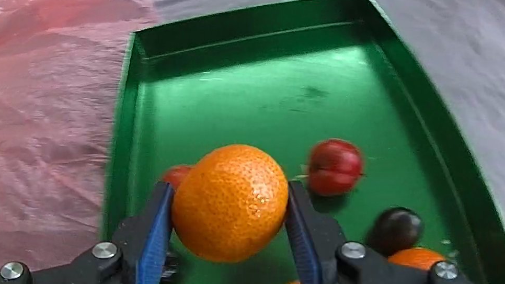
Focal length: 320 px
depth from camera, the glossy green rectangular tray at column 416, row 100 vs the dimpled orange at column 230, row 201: farther
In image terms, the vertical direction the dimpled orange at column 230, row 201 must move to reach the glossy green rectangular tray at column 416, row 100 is up.
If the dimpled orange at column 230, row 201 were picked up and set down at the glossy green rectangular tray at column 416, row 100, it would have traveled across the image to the right.
